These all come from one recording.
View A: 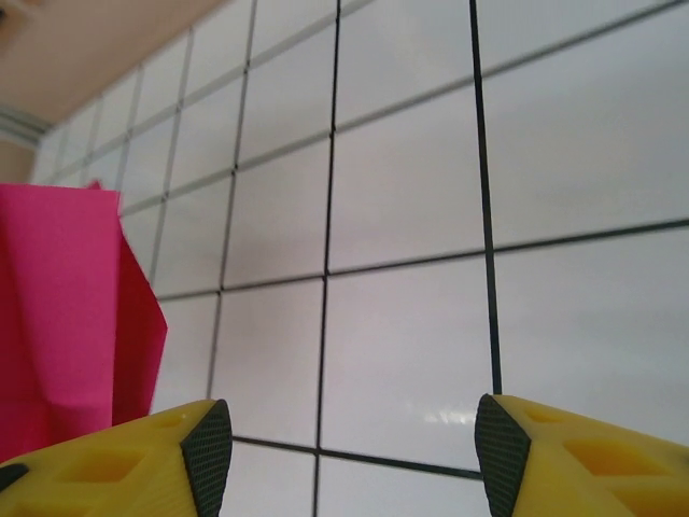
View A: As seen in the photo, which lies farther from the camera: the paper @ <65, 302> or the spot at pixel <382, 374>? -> the spot at pixel <382, 374>
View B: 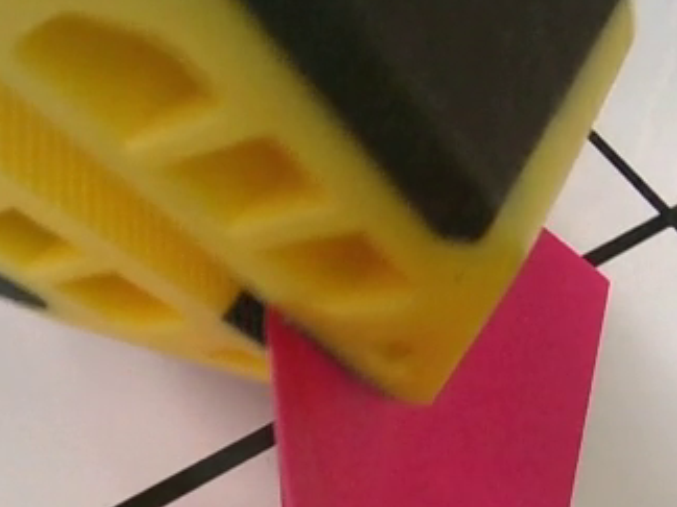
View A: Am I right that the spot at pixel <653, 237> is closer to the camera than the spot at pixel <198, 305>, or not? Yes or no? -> yes
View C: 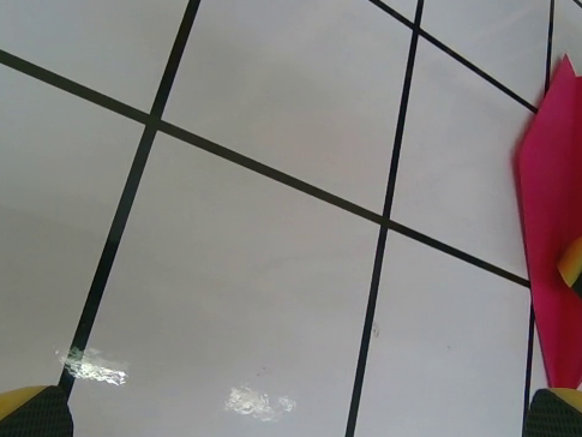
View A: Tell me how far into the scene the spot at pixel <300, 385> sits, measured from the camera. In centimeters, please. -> 25 cm
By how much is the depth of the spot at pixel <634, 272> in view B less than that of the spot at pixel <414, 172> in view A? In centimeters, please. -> 5 cm
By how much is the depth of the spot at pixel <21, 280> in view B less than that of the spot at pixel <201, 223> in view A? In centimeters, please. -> 27 cm
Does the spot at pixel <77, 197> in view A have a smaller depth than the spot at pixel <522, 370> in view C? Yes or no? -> yes
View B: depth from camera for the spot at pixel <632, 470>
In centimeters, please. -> 15 cm
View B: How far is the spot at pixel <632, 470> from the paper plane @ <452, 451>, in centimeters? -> 4 cm
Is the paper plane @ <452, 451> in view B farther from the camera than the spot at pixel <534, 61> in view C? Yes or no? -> no
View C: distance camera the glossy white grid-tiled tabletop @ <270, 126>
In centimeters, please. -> 18 cm
